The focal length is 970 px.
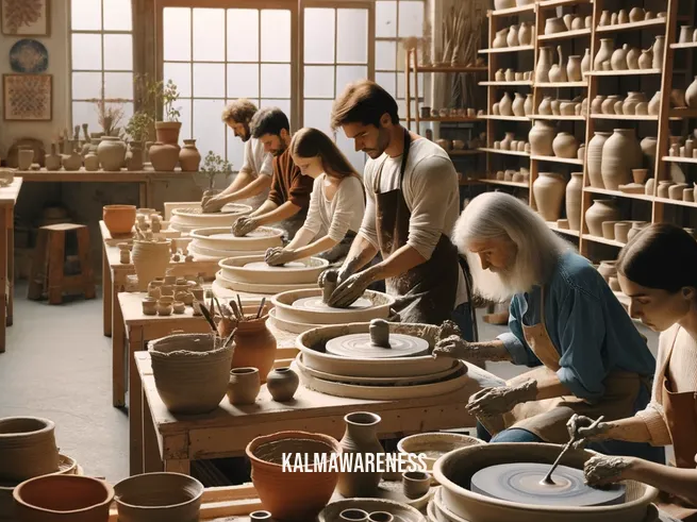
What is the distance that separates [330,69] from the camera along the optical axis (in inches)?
393

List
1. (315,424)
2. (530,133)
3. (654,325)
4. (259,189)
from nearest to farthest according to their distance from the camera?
(654,325), (315,424), (259,189), (530,133)

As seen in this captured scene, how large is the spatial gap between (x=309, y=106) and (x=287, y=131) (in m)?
4.04

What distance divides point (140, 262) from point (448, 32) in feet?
20.2

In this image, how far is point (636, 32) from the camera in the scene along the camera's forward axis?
798 centimetres

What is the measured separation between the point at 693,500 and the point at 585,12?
23.5 ft

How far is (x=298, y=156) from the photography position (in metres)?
4.87

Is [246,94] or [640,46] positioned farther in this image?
[246,94]

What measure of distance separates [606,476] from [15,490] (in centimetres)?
117

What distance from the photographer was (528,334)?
2994mm

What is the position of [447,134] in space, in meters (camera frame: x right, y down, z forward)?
(1.03, -1.32, 10.06)

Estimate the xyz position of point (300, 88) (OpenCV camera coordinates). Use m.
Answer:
(-0.49, -1.77, 9.93)

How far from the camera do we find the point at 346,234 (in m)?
5.19

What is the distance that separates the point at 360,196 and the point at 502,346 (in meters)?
1.98

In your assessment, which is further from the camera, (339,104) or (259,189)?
(259,189)

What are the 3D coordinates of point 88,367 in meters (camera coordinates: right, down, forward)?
(-1.70, 0.70, 6.33)

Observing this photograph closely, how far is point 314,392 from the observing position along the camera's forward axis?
288cm

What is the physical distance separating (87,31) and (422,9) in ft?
11.3

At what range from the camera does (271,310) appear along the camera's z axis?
3.79 metres

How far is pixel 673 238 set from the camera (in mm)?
2253

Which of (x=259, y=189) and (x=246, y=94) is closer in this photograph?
(x=259, y=189)

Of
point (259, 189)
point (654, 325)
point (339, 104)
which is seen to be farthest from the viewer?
point (259, 189)

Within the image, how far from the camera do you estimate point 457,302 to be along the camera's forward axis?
4.12 metres
